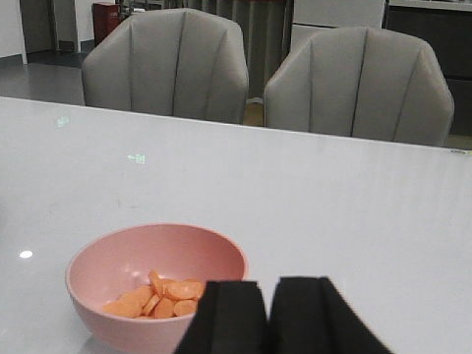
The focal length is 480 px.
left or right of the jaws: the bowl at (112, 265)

left

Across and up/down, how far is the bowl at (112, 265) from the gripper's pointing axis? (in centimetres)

left 12.8, down 14.1

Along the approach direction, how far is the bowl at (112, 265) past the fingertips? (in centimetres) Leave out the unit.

26.5

